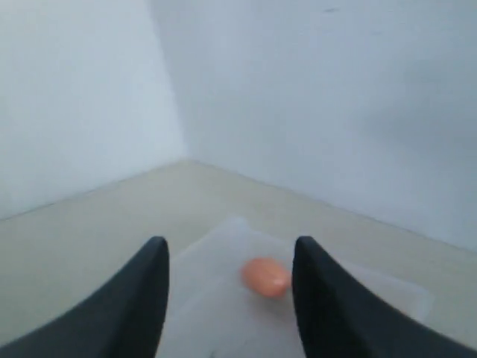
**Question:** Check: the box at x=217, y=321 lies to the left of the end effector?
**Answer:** Yes

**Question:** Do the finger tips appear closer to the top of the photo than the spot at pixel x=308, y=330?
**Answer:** Yes

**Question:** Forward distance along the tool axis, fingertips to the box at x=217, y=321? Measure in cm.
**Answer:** 22 cm

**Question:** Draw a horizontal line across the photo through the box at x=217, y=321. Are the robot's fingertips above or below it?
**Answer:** Above

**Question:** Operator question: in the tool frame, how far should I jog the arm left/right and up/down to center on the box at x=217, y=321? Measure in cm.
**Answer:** Left: 2 cm; down: 23 cm

